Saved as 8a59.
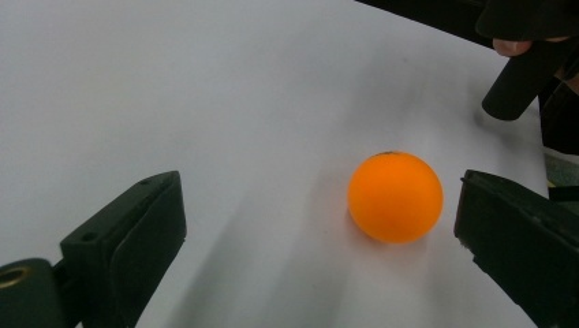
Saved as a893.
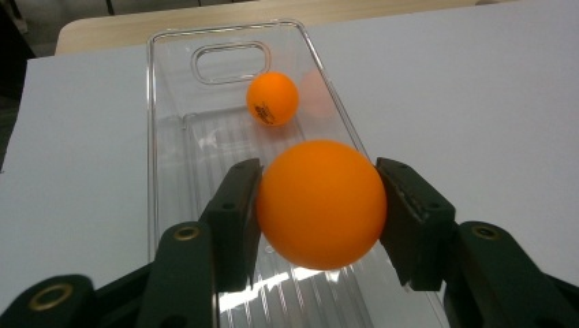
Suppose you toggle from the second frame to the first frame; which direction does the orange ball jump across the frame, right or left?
Right.

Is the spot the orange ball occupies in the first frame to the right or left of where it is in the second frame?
Right.

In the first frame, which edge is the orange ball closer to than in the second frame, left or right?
Right.

